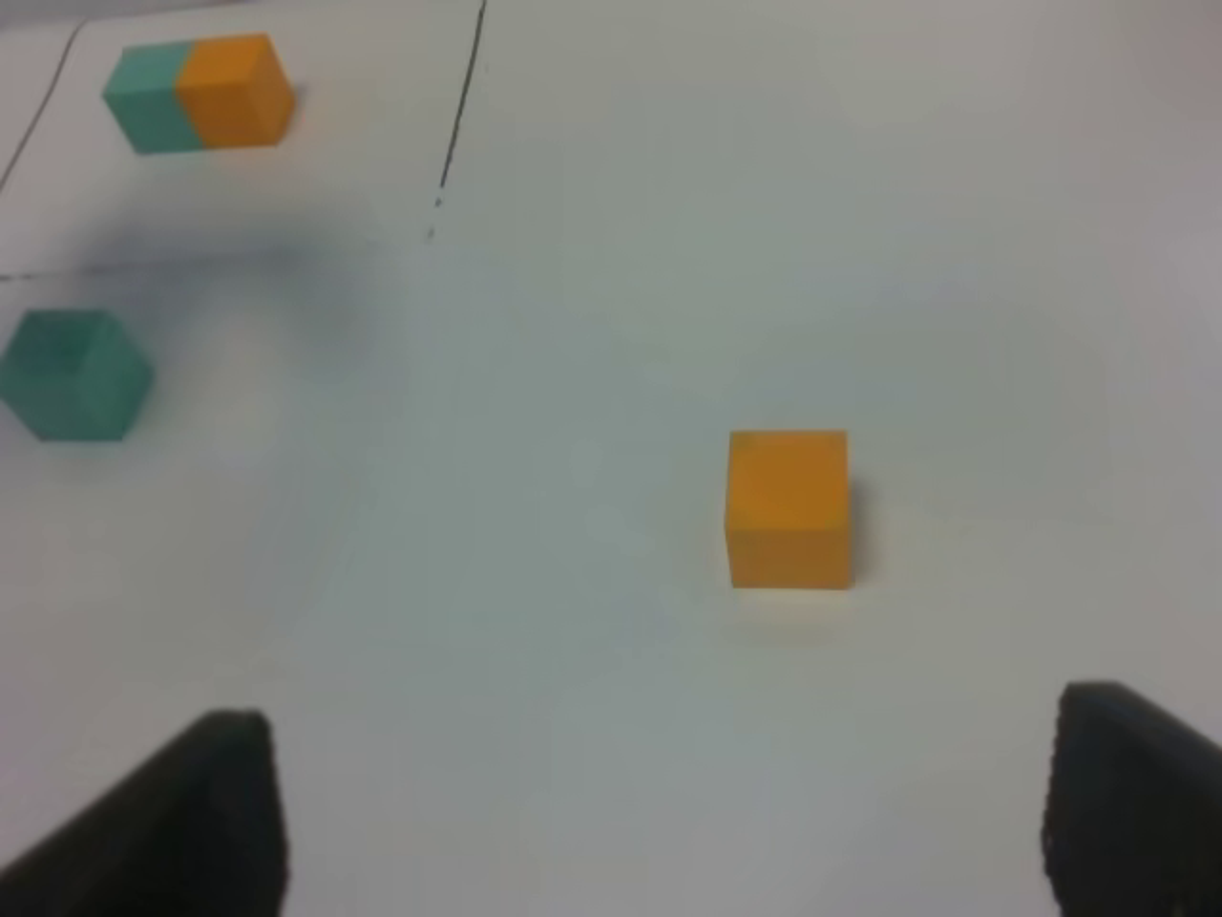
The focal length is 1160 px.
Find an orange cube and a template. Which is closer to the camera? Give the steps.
Orange cube: pixel (787, 505), depth ~ 37.8 cm
Template: pixel (201, 92), depth ~ 58.3 cm
Depths: 37.8 < 58.3
Closer: orange cube
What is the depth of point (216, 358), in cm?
50.9
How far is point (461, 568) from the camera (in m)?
0.423
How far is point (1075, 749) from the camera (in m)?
0.112
